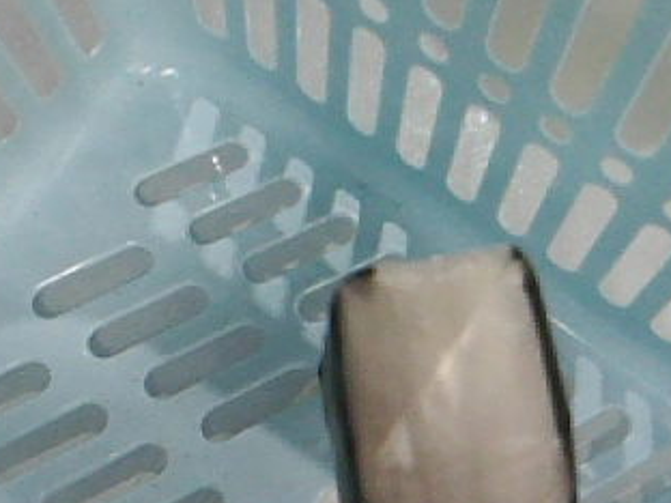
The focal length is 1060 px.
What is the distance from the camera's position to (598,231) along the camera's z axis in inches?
11.49

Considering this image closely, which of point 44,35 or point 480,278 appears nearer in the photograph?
point 480,278

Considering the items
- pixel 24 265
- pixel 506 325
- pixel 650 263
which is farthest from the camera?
pixel 24 265

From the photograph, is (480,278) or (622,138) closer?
(480,278)

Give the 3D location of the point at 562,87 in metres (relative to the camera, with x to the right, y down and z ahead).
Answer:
(0.055, -0.040, 0.254)

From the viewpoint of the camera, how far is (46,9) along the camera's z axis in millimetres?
315

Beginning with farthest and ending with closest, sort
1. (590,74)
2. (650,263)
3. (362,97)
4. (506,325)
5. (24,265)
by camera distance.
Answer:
(24,265) > (362,97) > (650,263) > (590,74) > (506,325)

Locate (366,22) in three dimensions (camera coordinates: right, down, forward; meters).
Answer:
(0.009, -0.061, 0.287)

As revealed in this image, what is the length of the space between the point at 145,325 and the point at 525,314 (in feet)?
0.811

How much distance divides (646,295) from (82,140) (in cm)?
18.7

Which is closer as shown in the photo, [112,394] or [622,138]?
[622,138]

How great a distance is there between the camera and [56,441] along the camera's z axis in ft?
1.065

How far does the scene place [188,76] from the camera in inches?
14.40

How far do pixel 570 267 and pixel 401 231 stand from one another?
0.198 feet

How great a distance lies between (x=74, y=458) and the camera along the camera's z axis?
1.060ft

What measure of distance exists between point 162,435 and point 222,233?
6.8 cm

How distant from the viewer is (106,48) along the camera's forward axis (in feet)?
1.139

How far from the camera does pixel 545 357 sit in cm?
10.4

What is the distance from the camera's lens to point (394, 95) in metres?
0.307

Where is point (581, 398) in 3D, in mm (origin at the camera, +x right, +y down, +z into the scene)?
(79, 47, 331)

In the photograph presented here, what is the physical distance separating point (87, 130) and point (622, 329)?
7.26 inches

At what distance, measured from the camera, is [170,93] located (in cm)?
36.6

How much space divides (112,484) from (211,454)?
3.0 centimetres
